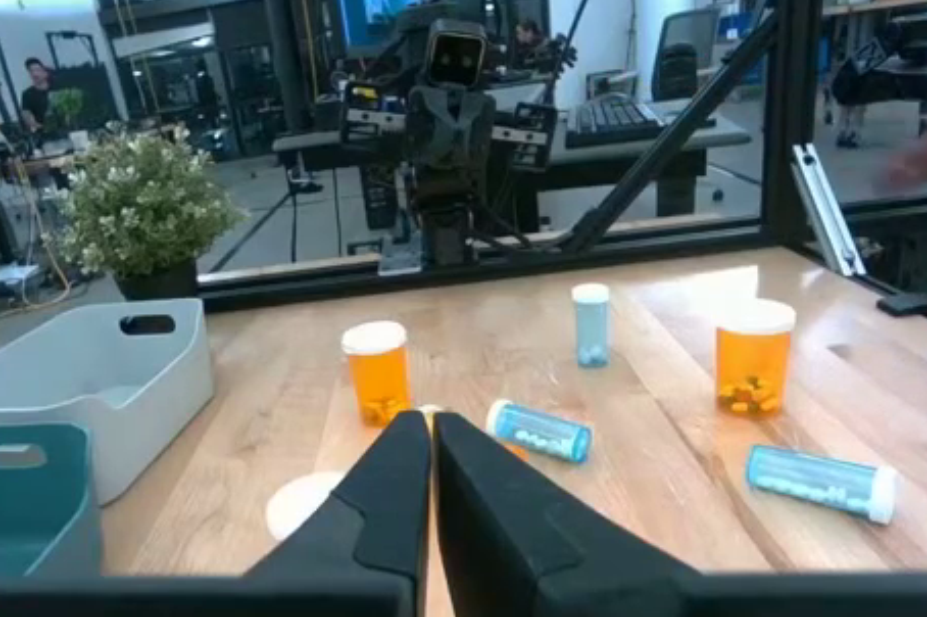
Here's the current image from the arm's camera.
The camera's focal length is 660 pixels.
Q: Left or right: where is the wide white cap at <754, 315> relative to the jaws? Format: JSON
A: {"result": "right"}
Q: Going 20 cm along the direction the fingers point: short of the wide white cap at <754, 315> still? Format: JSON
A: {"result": true}
